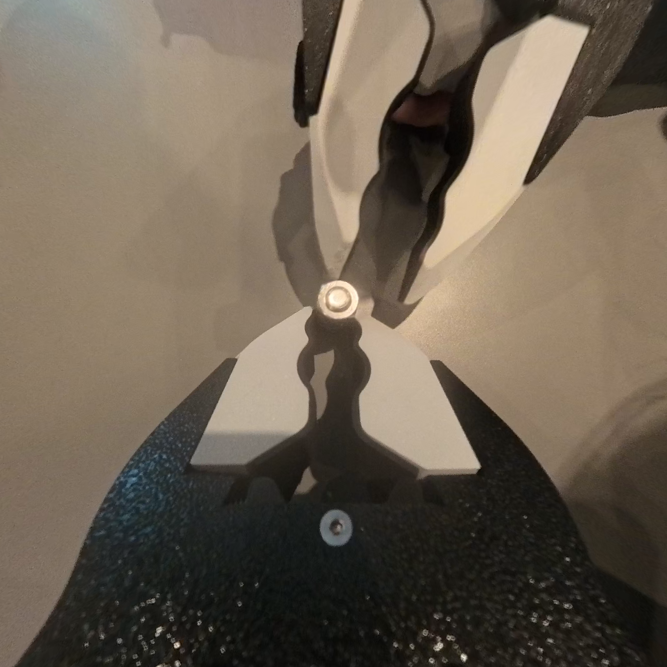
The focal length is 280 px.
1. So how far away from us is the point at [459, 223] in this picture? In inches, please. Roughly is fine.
The depth is 4 in.
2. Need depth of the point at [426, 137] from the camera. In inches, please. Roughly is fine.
Roughly 7 in.
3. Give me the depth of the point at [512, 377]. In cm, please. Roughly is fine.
Roughly 14 cm.
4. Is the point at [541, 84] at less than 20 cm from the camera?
Yes
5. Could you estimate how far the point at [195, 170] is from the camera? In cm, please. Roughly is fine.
16 cm from the camera.
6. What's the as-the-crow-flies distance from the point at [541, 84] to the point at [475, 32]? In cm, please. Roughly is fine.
It comes to 4 cm.
